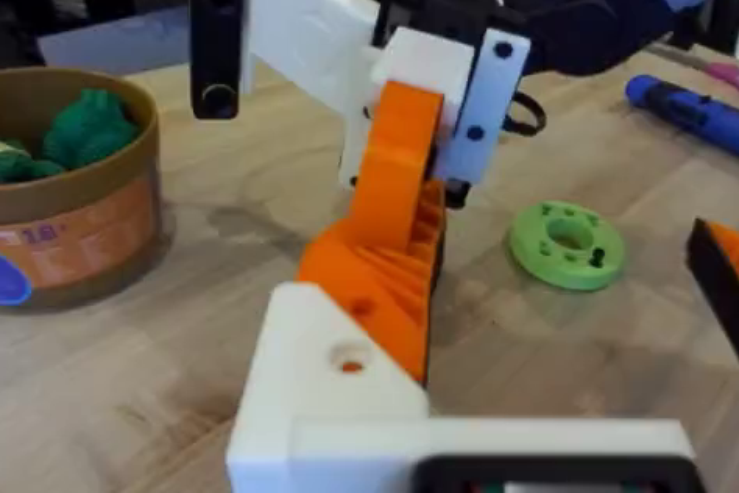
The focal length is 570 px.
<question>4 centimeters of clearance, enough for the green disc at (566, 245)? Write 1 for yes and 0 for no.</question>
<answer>0</answer>
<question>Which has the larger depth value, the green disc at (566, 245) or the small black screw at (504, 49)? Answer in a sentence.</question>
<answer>From the camera's viewpoint, the farther of the green disc at (566, 245) and the small black screw at (504, 49) is the green disc.</answer>
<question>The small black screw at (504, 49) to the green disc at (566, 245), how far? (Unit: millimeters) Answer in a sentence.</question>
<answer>In the real scene, the small black screw at (504, 49) and the green disc at (566, 245) are separated by 254 millimeters, point to point.</answer>
